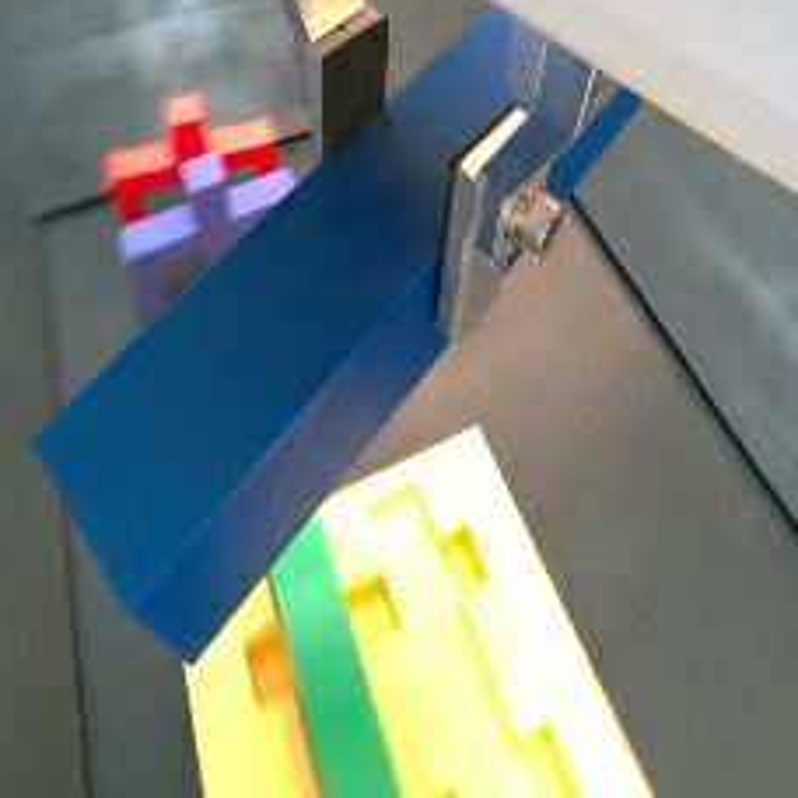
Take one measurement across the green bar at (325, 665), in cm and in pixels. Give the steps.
Actual size ≈ 3.6 cm
Opposite edges: (295, 674), (359, 656)
Size in pixels = √((359 − 295)² + (674 − 656)²) = 66 px
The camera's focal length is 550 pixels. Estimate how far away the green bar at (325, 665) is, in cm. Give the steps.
Distance from the camera = focal length × actual size ÷ size in pixels = 550 × 3.6 ÷ 66 = 30.0 cm
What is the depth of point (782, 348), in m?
0.46
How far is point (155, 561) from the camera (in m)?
0.11
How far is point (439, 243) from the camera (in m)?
0.15
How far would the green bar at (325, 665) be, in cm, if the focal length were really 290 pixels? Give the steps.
Distance from the camera = focal length × actual size ÷ size in pixels = 290 × 3.6 ÷ 66 = 15.8 cm
